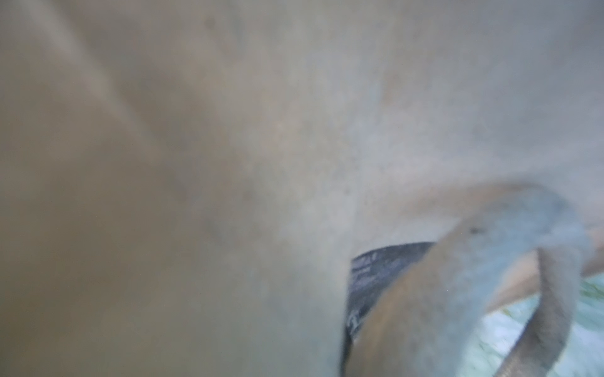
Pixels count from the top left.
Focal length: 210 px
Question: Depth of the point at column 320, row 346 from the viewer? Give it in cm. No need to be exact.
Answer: 9cm

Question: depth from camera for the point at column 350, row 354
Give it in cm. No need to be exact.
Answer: 6cm

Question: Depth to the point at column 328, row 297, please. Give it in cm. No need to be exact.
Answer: 10cm

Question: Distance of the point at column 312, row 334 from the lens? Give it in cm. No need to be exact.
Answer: 9cm

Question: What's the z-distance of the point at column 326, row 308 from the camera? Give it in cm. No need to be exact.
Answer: 9cm

